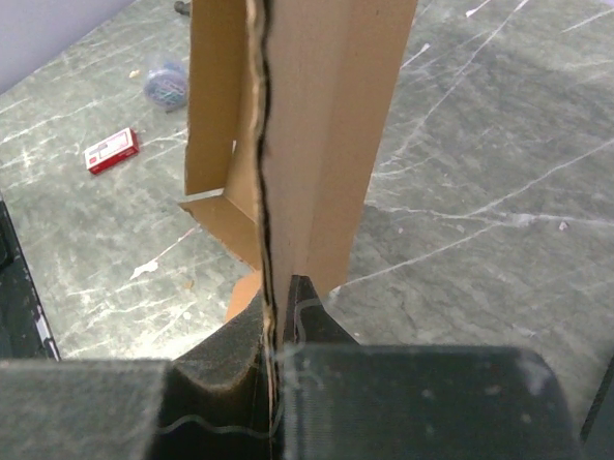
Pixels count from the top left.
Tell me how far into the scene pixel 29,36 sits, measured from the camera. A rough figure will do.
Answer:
75 centimeters.
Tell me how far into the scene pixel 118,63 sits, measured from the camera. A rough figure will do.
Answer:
70 centimeters.
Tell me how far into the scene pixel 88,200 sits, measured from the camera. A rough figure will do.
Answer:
57 centimeters.
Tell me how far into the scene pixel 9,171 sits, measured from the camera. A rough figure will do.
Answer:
64 centimeters.
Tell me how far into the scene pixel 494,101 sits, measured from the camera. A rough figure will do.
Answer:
47 centimeters.
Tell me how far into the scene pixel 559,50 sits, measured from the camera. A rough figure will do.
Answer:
48 centimeters.
